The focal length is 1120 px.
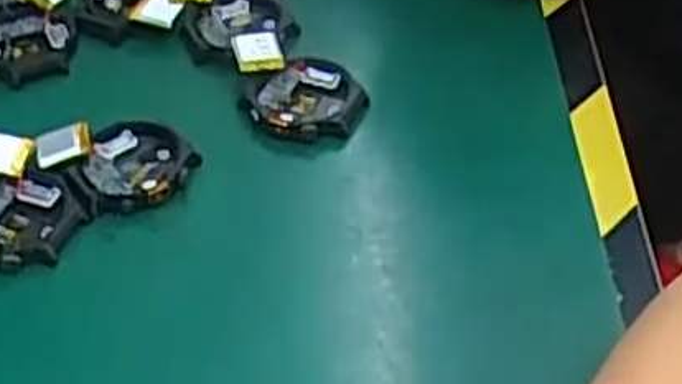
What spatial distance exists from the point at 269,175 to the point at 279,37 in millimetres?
87

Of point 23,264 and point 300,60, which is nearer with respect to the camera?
point 23,264

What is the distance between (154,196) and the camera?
47.1cm

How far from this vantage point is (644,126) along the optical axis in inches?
30.07

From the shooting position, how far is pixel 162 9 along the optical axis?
54.7cm

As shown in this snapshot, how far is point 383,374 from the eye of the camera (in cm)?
40.8

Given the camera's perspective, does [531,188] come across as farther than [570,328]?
Yes

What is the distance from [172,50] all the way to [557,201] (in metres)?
0.20

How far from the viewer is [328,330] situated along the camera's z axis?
1.386 feet

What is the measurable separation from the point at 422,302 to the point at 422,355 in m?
0.03

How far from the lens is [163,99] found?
0.51 meters

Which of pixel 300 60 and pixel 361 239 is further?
pixel 300 60

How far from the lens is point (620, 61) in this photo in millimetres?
696

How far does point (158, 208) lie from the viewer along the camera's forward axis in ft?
1.54

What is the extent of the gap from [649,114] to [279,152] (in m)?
0.35

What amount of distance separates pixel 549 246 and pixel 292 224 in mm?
106

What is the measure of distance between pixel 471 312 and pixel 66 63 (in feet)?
0.78

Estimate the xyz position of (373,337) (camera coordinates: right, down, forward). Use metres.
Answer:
(0.012, 0.053, 0.421)

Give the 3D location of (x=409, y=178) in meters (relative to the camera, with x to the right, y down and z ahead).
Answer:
(0.029, -0.006, 0.483)

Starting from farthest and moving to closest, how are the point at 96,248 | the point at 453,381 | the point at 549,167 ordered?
the point at 549,167
the point at 96,248
the point at 453,381

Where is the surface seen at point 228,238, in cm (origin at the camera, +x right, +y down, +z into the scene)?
(-4.6, 1.8, 45.2)

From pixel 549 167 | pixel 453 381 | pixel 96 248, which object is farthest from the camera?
pixel 549 167

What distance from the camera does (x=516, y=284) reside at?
447 mm
